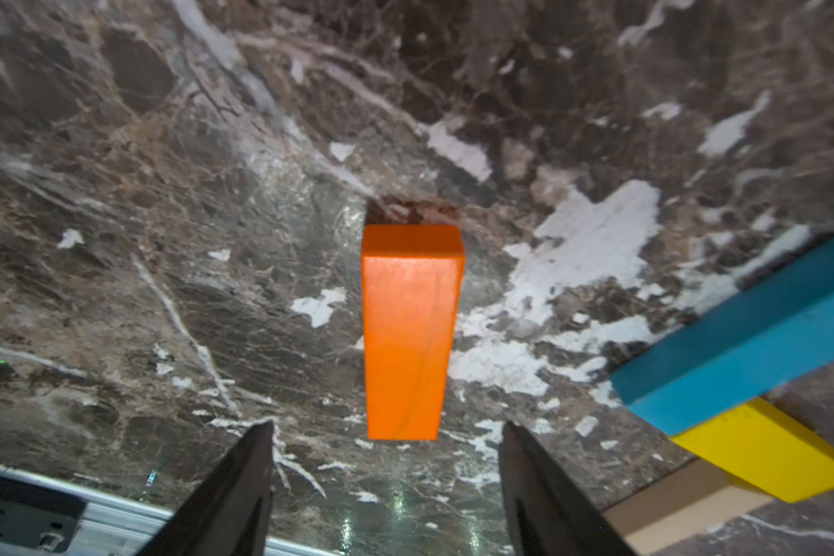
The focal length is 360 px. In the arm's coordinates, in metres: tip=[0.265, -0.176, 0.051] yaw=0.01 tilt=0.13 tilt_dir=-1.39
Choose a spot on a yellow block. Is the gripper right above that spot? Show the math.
Yellow block: pixel (754, 439)
Going straight down, the gripper lands at: (385, 352)
Offset right in the picture ≈ 0.146 m
Offset up in the picture ≈ -0.044 m
Picture right, in the arm's axes = (cos(yaw), sin(yaw)) = (cos(0.01), sin(0.01)) = (1.000, 0.010)
Picture up, in the arm's axes = (-sin(yaw), cos(yaw)) = (-0.010, 1.000)
Move = offset right × picture right + offset up × picture up = 0.146 × (1.000, 0.010) + (-0.044) × (-0.010, 1.000) = (0.146, -0.043) m
Goal = tip + move = (0.265, -0.176) + (0.146, -0.043) = (0.411, -0.219) m
Distance to move = √(0.146² + (-0.043)²) = 0.152 m
Lined up (within 0.02 m)? 0.152 ≥ 0.02, so no
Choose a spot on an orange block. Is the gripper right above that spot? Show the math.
Orange block: pixel (414, 258)
Going straight down, the gripper lands at: (385, 352)
Offset right in the picture ≈ 0.008 m
Offset up in the picture ≈ 0.036 m
Picture right, in the arm's axes = (cos(yaw), sin(yaw)) = (cos(0.01), sin(0.01)) = (1.000, 0.010)
Picture up, in the arm's axes = (-sin(yaw), cos(yaw)) = (-0.010, 1.000)
Move = offset right × picture right + offset up × picture up = 0.008 × (1.000, 0.010) + 0.036 × (-0.010, 1.000) = (0.008, 0.036) m
Goal = tip + move = (0.265, -0.176) + (0.008, 0.036) = (0.273, -0.140) m
Distance to move = √(0.008² + 0.036²) = 0.037 m
Lined up (within 0.02 m)? 0.037 ≥ 0.02, so no
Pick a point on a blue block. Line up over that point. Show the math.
Blue block: pixel (668, 383)
Going straight down, the gripper lands at: (385, 352)
Offset right in the picture ≈ 0.099 m
Offset up in the picture ≈ -0.013 m
Picture right, in the arm's axes = (cos(yaw), sin(yaw)) = (cos(0.01), sin(0.01)) = (1.000, 0.010)
Picture up, in the arm's axes = (-sin(yaw), cos(yaw)) = (-0.010, 1.000)
Move = offset right × picture right + offset up × picture up = 0.099 × (1.000, 0.010) + (-0.013) × (-0.010, 1.000) = (0.099, -0.012) m
Goal = tip + move = (0.265, -0.176) + (0.099, -0.012) = (0.364, -0.188) m
Distance to move = √(0.099² + (-0.012)²) = 0.100 m
Lined up before moving (within 0.02 m)? 0.100 ≥ 0.02, so no
